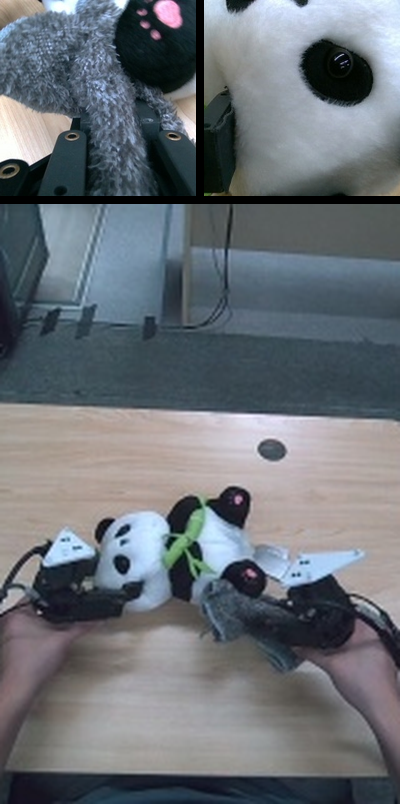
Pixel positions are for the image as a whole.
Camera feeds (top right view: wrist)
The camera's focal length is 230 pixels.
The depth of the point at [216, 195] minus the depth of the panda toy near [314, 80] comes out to 5.2 centimetres.
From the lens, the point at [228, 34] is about 8.0 centimetres away.
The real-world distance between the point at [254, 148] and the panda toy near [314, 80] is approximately 3.2 centimetres.
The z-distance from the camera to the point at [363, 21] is 8.0 centimetres.
